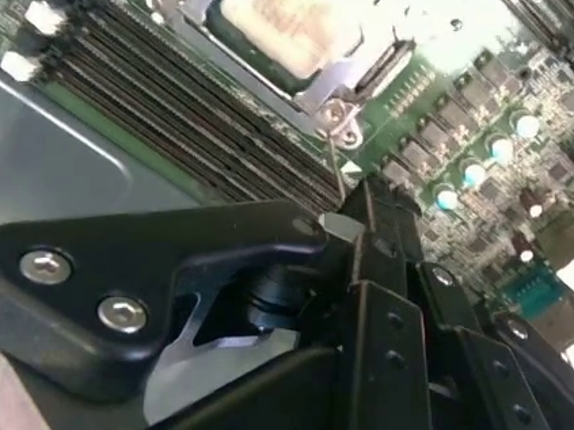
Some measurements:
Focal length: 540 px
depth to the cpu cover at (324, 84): 0.194 meters.
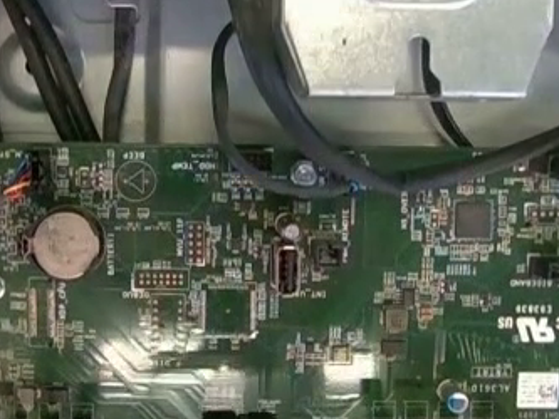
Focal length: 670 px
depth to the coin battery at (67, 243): 0.191 meters.
